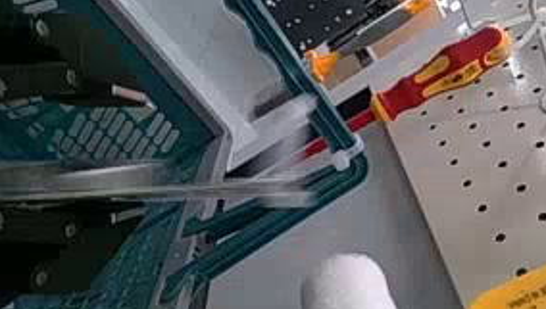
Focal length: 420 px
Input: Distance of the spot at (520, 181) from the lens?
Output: 27.2cm from the camera.
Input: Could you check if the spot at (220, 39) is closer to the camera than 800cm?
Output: Yes.
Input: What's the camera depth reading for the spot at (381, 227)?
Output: Somewhere near 36.9cm.
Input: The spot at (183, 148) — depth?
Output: The spot at (183, 148) sits about 36.9cm away.
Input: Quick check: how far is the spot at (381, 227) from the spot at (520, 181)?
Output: 13.0cm or so.
